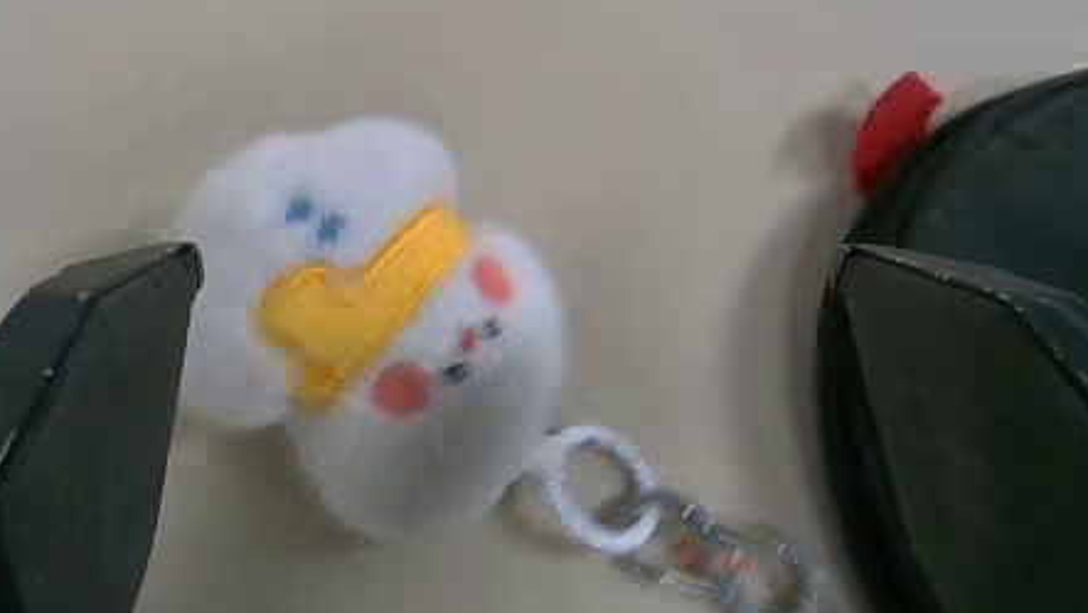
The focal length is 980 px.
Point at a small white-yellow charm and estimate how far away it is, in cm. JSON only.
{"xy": [372, 323], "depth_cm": 15.1}
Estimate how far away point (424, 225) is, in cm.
15.8
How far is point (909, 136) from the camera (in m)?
0.189
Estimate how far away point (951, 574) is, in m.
0.081
